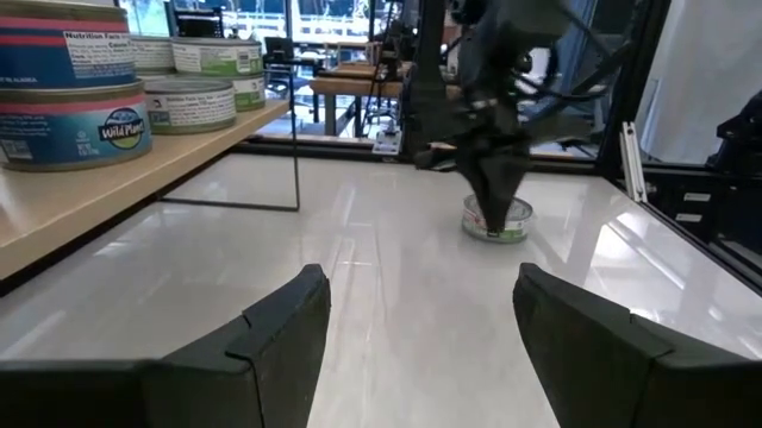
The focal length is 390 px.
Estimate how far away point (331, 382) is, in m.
0.261
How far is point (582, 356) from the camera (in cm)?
7.3
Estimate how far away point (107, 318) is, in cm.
30.0
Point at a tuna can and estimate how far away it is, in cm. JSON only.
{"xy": [69, 128], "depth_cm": 33.5}
